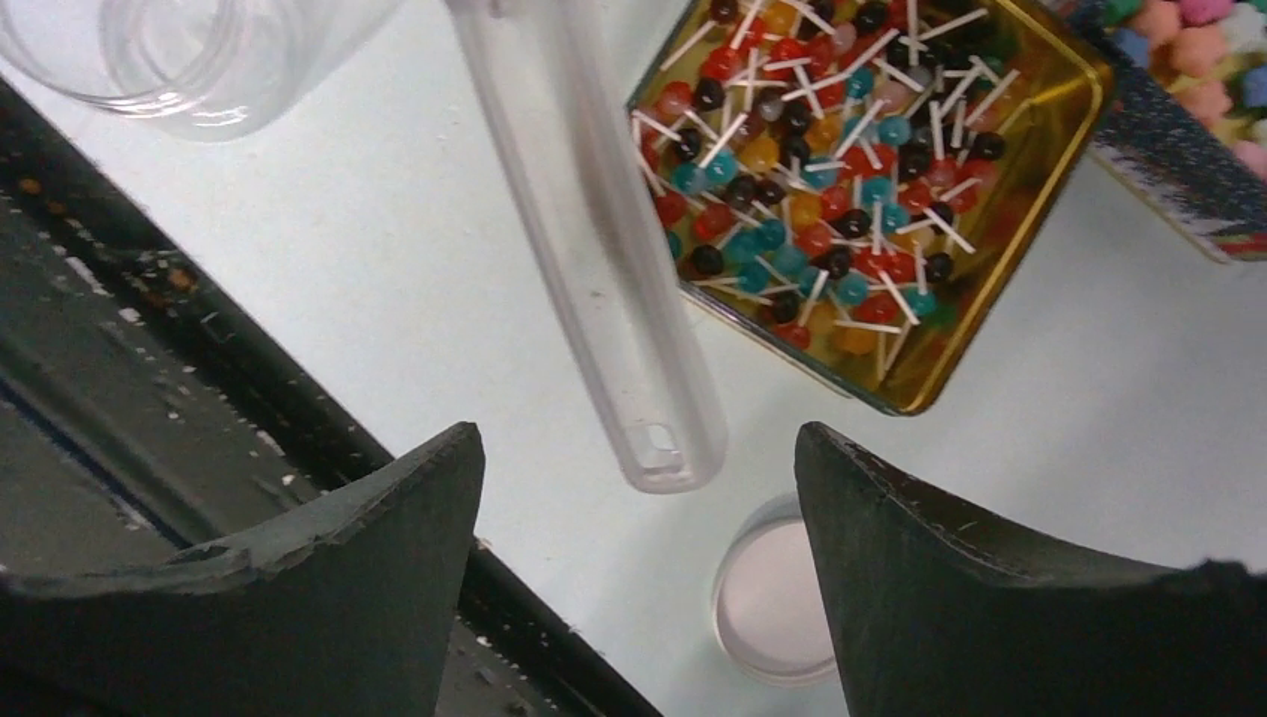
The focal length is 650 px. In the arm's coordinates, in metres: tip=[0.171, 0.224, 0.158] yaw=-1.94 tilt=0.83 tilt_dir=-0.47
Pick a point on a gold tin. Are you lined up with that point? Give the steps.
Gold tin: at (895, 381)
Spot straight below the gripper: (606, 378)
Gap right in the image ~ 0.134 m
Gap up in the image ~ -0.003 m
Image right, in the arm's axes = (cos(yaw), sin(yaw)) = (cos(-1.94), sin(-1.94)) = (-0.361, -0.933)
Image up, in the arm's axes = (-sin(yaw), cos(yaw)) = (0.933, -0.361)
Move = gap right * image right + gap up * image up = 0.134 * (-0.361, -0.933) + (-0.003) * (0.933, -0.361) = (-0.051, -0.124) m
Goal = tip + move = (0.171, 0.224) + (-0.051, -0.124) = (0.120, 0.100) m
Distance to move = sqrt((-0.051)**2 + (-0.124)**2) = 0.134 m
Lined up (within 0.02 m)? 0.134 >= 0.02, so no
